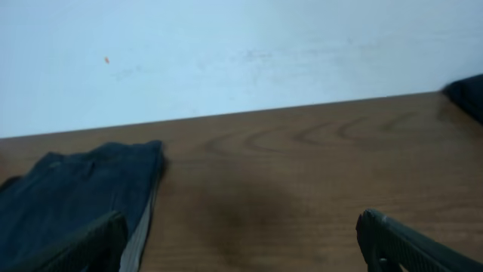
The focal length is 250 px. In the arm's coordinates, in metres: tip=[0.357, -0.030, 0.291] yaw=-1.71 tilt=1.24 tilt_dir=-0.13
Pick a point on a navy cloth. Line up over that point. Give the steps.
Navy cloth: pixel (78, 186)
Going straight down, the gripper lands: below the picture
Error right in the picture: about -0.281 m
Error up in the picture: about 0.181 m
Picture right, in the arm's axes = (cos(yaw), sin(yaw)) = (cos(-1.71), sin(-1.71)) = (-0.139, -0.990)
Picture up, in the arm's axes = (-sin(yaw), cos(yaw)) = (0.990, -0.139)
Move = error right * picture right + error up * picture up = -0.281 * (-0.139, -0.990) + 0.181 * (0.990, -0.139) = (0.218, 0.253) m
New position = tip + move = (0.357, -0.030) + (0.218, 0.253) = (0.575, 0.223) m
Distance to move = sqrt(0.218^2 + 0.253^2) = 0.334 m
Lined up to begin with (within 0.02 m)? 0.334 >= 0.02, so no
